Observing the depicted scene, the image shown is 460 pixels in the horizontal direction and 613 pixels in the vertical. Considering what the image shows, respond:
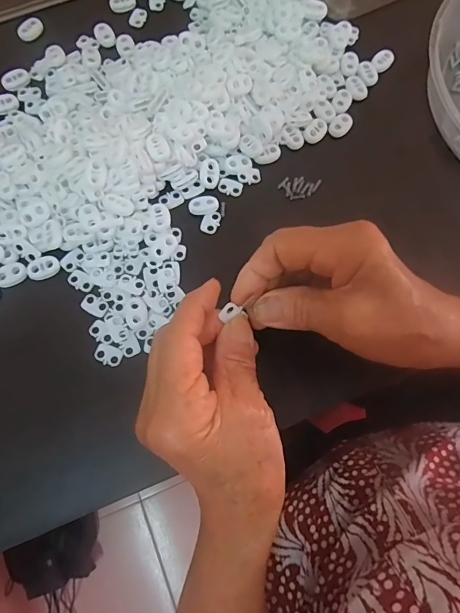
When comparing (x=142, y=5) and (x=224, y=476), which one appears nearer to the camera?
(x=224, y=476)

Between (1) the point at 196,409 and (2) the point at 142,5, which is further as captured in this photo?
(2) the point at 142,5

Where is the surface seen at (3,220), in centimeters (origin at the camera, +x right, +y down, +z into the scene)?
(-16.2, -6.1, 29.1)

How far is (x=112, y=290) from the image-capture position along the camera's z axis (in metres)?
0.292

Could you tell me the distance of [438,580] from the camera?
21.7cm

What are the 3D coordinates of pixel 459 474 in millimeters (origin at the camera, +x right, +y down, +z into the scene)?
(178, 130, 315)

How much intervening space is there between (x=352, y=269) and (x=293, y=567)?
0.261 metres

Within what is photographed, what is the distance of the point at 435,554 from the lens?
0.764 ft

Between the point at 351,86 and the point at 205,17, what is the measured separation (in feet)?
0.472

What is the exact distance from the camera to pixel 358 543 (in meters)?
0.296

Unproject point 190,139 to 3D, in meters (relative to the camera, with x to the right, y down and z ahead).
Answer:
(-0.029, -0.122, 0.298)

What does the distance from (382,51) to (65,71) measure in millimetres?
269

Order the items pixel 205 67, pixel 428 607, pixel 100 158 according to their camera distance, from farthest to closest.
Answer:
pixel 205 67
pixel 100 158
pixel 428 607

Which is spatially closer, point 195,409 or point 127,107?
point 195,409

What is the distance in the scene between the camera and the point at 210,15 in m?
0.352

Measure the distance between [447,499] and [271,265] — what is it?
0.219m

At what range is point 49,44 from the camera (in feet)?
1.112

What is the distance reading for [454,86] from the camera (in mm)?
350

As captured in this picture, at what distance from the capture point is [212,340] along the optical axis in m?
0.228

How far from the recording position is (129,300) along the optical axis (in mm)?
288

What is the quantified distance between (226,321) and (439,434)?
0.248m

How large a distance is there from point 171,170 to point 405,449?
301 mm

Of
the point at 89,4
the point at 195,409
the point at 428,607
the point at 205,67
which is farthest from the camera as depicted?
the point at 89,4
